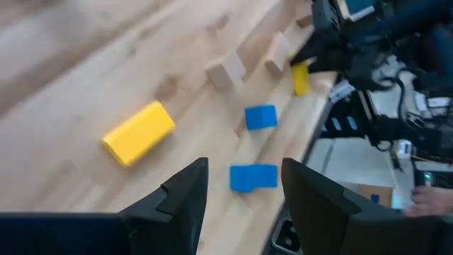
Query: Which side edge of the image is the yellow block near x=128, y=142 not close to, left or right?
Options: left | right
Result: right
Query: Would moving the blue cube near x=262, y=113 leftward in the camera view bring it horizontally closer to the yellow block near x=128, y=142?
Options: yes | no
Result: yes
